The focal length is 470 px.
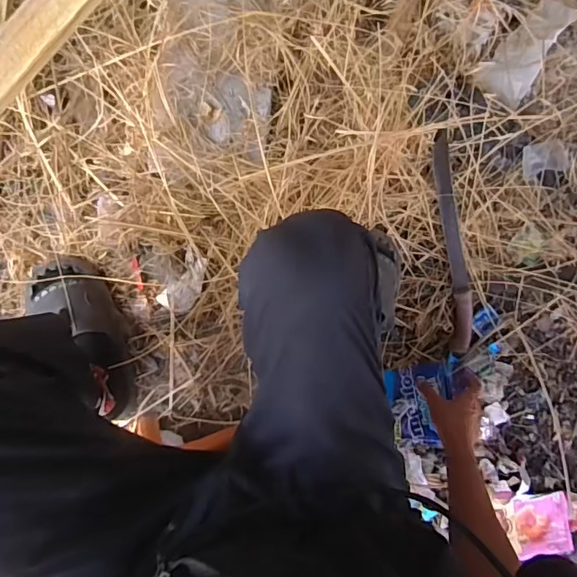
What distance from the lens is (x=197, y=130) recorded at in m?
0.771

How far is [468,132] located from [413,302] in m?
0.327

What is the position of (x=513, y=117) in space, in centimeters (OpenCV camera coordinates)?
(42.2, -32.3, 85.0)

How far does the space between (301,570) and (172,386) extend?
1.483ft

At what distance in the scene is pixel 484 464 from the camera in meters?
0.857

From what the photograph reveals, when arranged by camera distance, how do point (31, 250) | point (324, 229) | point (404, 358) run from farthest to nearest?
point (404, 358), point (31, 250), point (324, 229)

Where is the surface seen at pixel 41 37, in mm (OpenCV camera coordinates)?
(-159, -162, 300)

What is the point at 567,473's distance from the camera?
0.872 m

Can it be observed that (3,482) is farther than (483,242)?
No

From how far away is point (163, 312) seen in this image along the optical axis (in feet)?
2.729

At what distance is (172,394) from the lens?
2.794 feet

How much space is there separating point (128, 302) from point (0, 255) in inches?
8.47

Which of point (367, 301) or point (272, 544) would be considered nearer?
point (367, 301)

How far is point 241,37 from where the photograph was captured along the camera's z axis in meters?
0.743

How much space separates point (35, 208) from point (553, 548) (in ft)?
3.619

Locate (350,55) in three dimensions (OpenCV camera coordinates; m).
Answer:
(0.104, -0.385, 0.752)

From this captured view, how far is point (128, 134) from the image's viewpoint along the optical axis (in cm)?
77.8

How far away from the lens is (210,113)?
2.521 feet

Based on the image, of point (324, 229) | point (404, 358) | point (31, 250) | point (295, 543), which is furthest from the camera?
point (404, 358)

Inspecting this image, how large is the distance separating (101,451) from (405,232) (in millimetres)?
624

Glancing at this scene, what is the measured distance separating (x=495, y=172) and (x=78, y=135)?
2.483 ft

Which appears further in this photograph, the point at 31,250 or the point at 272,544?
the point at 31,250

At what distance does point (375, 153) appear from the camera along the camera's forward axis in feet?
2.489
